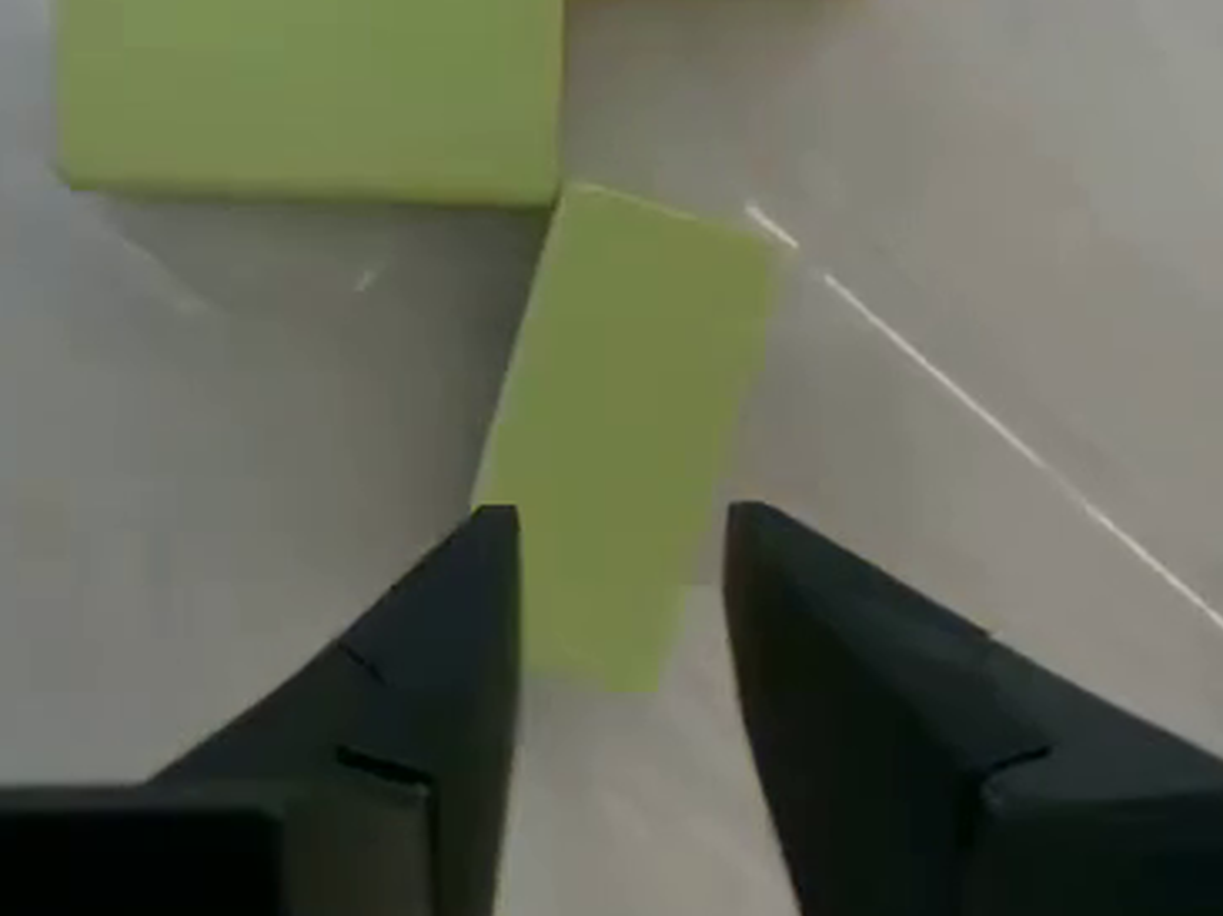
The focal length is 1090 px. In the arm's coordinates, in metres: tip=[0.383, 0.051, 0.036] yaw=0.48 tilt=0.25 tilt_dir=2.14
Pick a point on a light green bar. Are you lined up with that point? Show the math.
Light green bar: at (633, 419)
Where the gripper would land: (634, 512)
Error right in the picture: about 0.000 m
Error up in the picture: about 0.011 m
Picture right, in the arm's axes = (cos(yaw), sin(yaw)) = (cos(0.48), sin(0.48)) = (0.887, 0.462)
Picture up, in the arm's axes = (-sin(yaw), cos(yaw)) = (-0.462, 0.887)
Move = error right * picture right + error up * picture up = 0.000 * (0.887, 0.462) + 0.011 * (-0.462, 0.887) = (-0.005, 0.010) m
Goal = tip + move = (0.383, 0.051) + (-0.005, 0.010) = (0.378, 0.061) m
Distance to move = sqrt((-0.005)^2 + 0.010^2) = 0.011 m
Lined up (within 0.02 m)? 0.011 < 0.02, so yes
